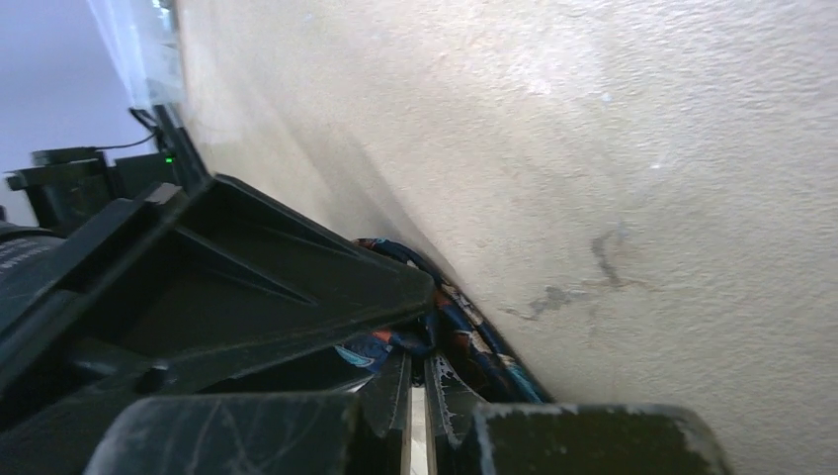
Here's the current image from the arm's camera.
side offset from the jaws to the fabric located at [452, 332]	Right: 1 cm.
